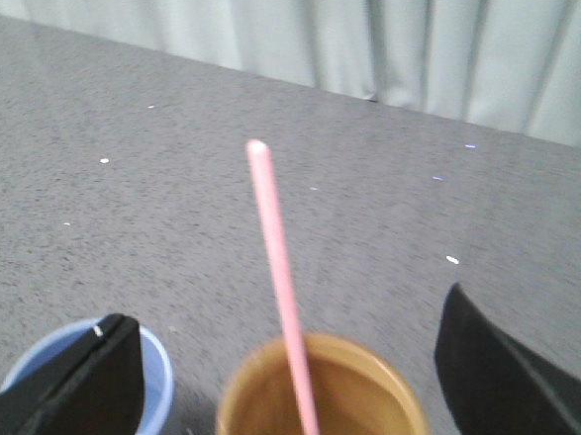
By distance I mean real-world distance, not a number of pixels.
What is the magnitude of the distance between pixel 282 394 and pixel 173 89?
0.521m

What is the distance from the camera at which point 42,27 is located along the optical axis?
807mm

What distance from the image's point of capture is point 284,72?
67.8cm

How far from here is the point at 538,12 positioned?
50.1cm

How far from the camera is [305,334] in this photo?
22.8cm

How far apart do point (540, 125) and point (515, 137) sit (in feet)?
0.097

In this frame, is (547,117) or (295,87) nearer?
(547,117)

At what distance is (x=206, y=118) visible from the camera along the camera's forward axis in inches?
23.87

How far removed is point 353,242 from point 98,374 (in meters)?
0.371

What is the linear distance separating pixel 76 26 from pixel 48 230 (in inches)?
18.85

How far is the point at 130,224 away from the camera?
0.462 meters

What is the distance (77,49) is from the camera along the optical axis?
74.4cm

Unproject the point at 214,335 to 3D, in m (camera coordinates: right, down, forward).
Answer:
(-0.058, 0.091, 0.374)

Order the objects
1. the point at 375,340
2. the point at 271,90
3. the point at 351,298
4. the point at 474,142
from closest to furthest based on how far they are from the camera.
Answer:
the point at 375,340 < the point at 351,298 < the point at 474,142 < the point at 271,90

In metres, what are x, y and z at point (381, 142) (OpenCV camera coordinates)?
(0.106, -0.087, 0.573)

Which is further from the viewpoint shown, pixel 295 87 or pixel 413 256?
pixel 295 87

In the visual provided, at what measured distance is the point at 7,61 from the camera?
2.325ft

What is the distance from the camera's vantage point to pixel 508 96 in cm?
56.8

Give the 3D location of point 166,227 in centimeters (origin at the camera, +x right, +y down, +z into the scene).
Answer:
(-11.7, 1.0, 46.0)

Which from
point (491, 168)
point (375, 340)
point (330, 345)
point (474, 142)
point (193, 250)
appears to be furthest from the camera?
point (474, 142)

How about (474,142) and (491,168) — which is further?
(474,142)

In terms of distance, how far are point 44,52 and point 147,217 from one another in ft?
1.418

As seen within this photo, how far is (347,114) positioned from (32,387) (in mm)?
572
